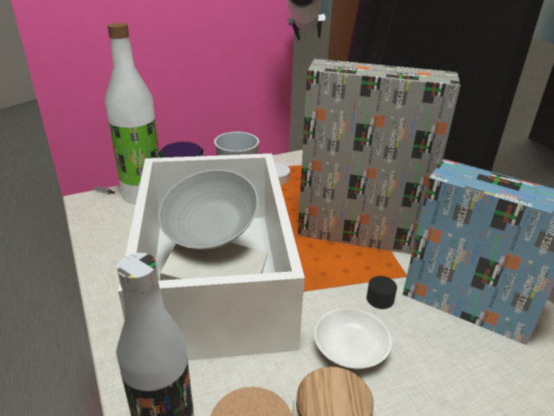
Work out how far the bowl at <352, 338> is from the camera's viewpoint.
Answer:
61.4 centimetres.
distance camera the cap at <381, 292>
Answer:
65.2 centimetres.
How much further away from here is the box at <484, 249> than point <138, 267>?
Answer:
21.0 centimetres.
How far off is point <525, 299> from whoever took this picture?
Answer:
58.6 centimetres.
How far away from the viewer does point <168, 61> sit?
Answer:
112.7 centimetres.
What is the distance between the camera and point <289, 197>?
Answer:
89.7 centimetres.
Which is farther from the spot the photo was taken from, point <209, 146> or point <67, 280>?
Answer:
Point <67, 280>.
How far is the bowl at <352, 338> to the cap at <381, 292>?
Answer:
7.8 centimetres.
